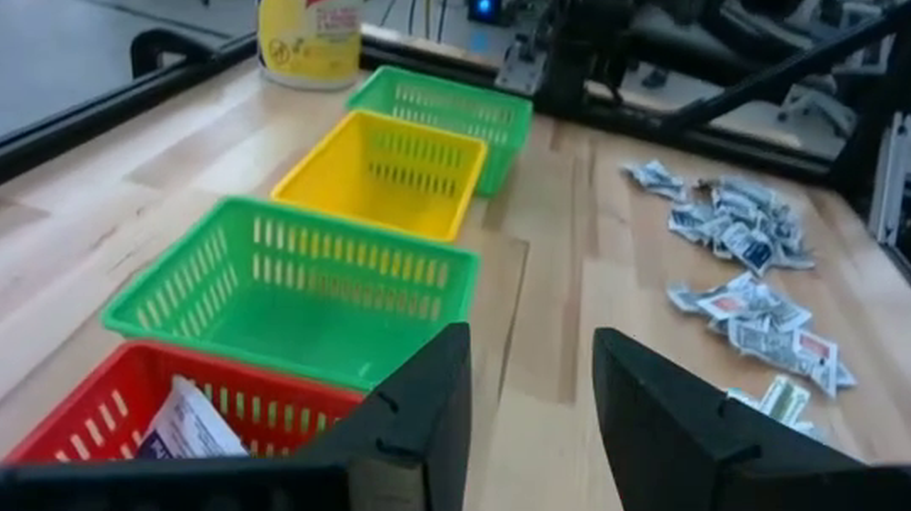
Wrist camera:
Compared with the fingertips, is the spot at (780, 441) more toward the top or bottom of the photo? bottom
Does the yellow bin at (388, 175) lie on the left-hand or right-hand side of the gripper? left
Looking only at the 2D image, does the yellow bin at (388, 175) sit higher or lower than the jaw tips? higher
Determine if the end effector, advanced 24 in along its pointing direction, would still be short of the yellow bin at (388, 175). no
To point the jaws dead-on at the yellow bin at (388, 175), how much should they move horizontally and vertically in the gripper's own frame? 3.8 in left, then 1.6 in down
